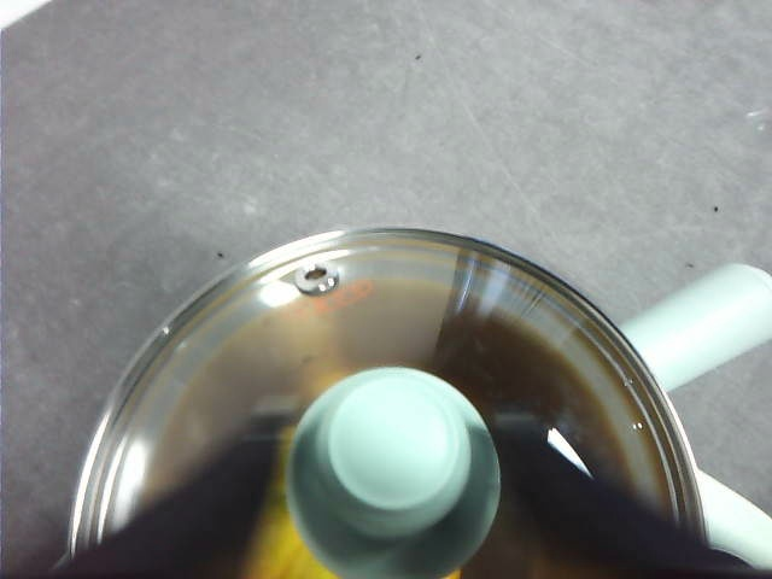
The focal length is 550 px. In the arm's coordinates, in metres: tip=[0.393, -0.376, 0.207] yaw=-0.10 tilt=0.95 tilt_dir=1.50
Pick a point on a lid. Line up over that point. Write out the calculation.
Lid: at (339, 304)
Spot straight below the gripper: (399, 421)
Error right in the image ≈ -0.019 m
Error up in the image ≈ 0.045 m
Image right, in the arm's axes = (cos(yaw), sin(yaw)) = (cos(-0.10), sin(-0.10)) = (0.995, -0.100)
Image up, in the arm's axes = (-sin(yaw), cos(yaw)) = (0.100, 0.995)
Move = error right × image right + error up × image up = -0.019 × (0.995, -0.100) + 0.045 × (0.100, 0.995) = (-0.014, 0.047) m
Target = tip + move = (0.393, -0.376) + (-0.014, 0.047) = (0.379, -0.329) m
Distance to move = √((-0.014)² + 0.047²) = 0.049 m
Already lined up (within 0.02 m)? 0.049 ≥ 0.02, so no
